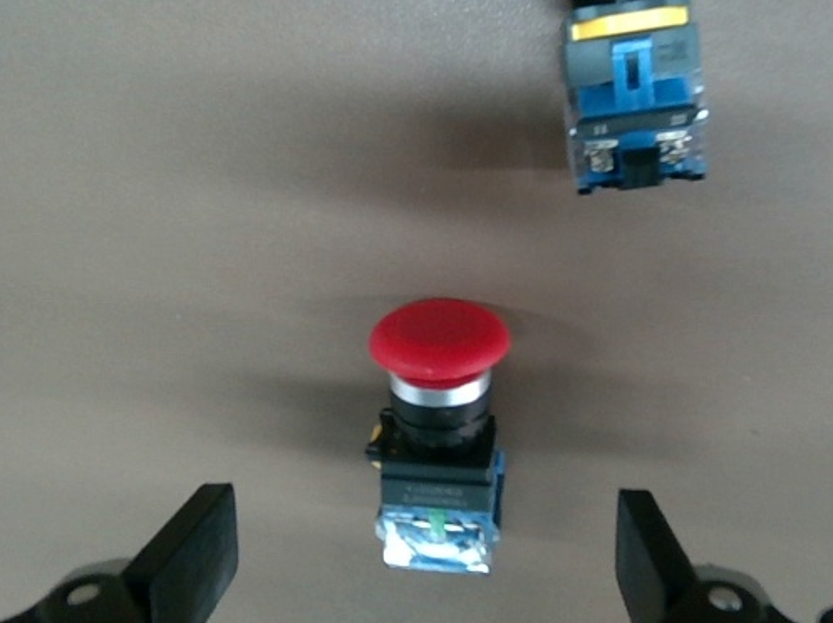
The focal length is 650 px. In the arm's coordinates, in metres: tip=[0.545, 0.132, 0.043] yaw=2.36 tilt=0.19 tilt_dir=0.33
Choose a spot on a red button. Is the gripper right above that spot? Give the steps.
Red button: at (436, 434)
Spot straight below the gripper: (441, 463)
Error right in the image ≈ -0.001 m
Error up in the image ≈ 0.010 m
Image right, in the arm's axes = (cos(yaw), sin(yaw)) = (cos(2.36), sin(2.36)) = (-0.710, 0.704)
Image up, in the arm's axes = (-sin(yaw), cos(yaw)) = (-0.704, -0.710)
Move = error right * image right + error up * image up = -0.001 * (-0.710, 0.704) + 0.010 * (-0.704, -0.710) = (-0.006, -0.008) m
Target = tip + move = (0.545, 0.132) + (-0.006, -0.008) = (0.539, 0.124) m
Length of the move = sqrt((-0.006)^2 + (-0.008)^2) = 0.010 m
Lined up (within 0.02 m)? 0.010 < 0.02, so yes
